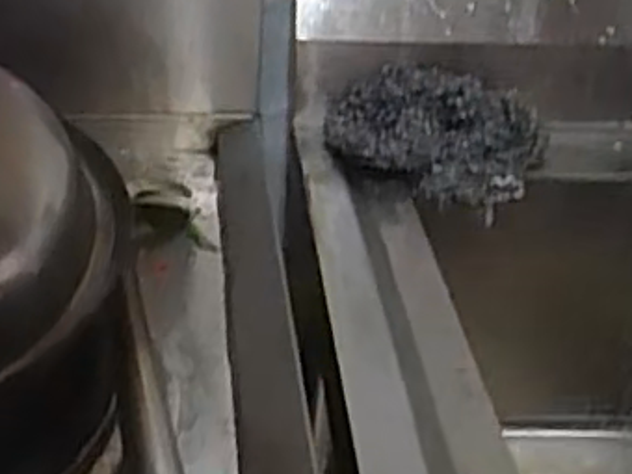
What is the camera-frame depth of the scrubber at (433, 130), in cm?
77.0
